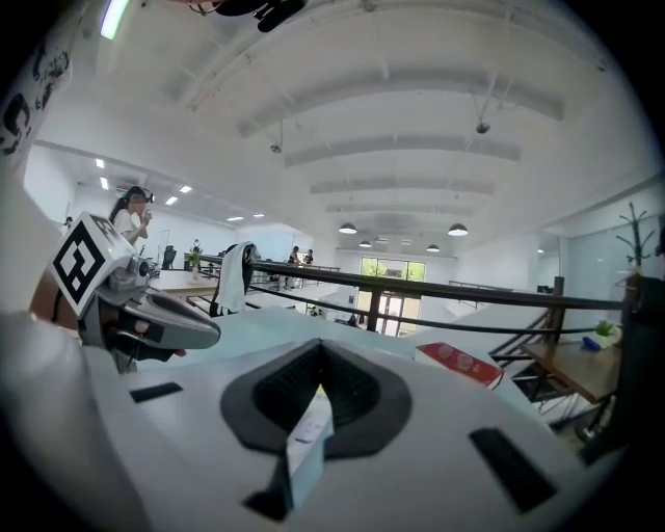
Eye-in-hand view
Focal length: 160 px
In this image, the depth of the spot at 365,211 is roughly 527.1 centimetres.
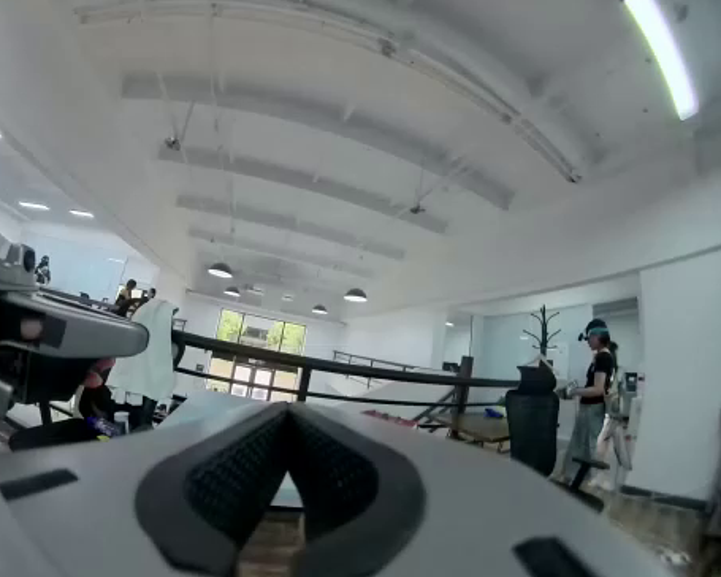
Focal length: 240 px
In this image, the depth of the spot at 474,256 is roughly 437.6 centimetres.
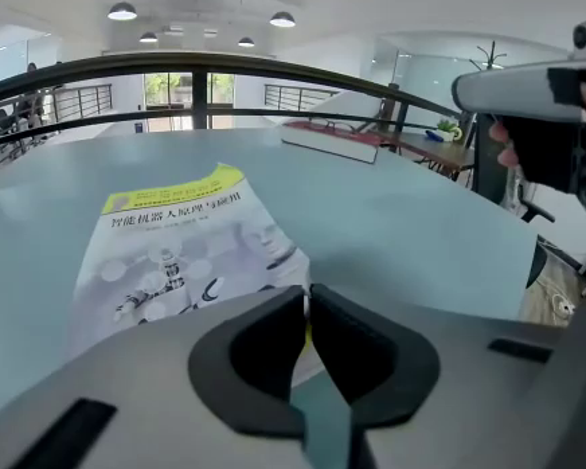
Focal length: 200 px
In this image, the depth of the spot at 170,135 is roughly 52.3 centimetres.
